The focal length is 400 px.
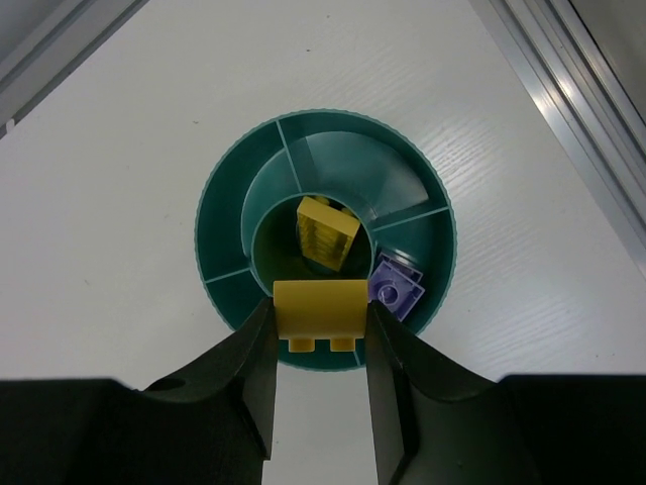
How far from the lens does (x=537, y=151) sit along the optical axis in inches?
11.22

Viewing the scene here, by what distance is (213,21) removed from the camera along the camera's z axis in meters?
0.300

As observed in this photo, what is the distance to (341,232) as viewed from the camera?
7.67 inches

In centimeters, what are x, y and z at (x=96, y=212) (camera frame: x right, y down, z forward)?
(-20.2, -3.0, 34.0)

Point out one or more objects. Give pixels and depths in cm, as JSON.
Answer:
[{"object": "metal rail", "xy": [565, 91], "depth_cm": 28.7}, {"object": "yellow lego", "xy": [320, 308], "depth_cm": 13.8}]

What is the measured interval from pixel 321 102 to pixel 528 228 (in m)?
0.182

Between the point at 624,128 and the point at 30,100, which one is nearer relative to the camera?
the point at 624,128

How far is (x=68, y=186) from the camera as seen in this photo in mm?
340

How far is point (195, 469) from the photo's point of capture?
5.9 cm

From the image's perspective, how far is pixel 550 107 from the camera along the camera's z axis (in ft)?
0.932

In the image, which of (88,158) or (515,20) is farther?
(88,158)

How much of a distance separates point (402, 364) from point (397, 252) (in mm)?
186

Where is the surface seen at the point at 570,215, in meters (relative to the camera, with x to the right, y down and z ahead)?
(0.176, -0.023, 0.289)

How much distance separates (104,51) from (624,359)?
47.4 centimetres

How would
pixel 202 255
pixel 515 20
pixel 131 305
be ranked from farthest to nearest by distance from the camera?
pixel 131 305 > pixel 515 20 > pixel 202 255

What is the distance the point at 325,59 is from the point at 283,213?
5.85 inches

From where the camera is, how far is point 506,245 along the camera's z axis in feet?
0.978

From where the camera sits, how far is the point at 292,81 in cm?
30.0
